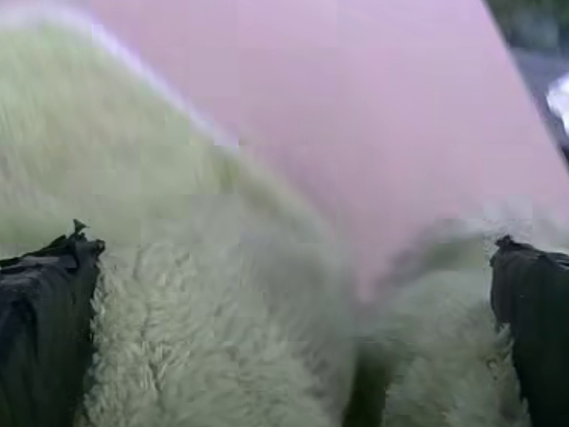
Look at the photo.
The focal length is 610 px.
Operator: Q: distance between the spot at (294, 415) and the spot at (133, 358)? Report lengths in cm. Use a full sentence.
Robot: Between the spot at (294, 415) and the spot at (133, 358), the distance is 2.4 centimetres.
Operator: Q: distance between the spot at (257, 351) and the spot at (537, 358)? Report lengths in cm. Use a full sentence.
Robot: Between the spot at (257, 351) and the spot at (537, 358), the distance is 3.8 centimetres.
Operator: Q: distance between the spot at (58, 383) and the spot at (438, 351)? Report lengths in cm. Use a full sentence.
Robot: Between the spot at (58, 383) and the spot at (438, 351), the distance is 6.0 centimetres.
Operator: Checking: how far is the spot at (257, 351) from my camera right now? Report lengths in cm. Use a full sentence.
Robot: The camera sees the spot at (257, 351) at a depth of 8.8 centimetres.
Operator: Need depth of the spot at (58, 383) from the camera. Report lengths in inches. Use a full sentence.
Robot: The range from the camera to the spot at (58, 383) is 2.9 inches.
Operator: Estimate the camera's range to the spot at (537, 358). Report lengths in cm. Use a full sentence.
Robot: The spot at (537, 358) sits 8.5 centimetres from the camera.
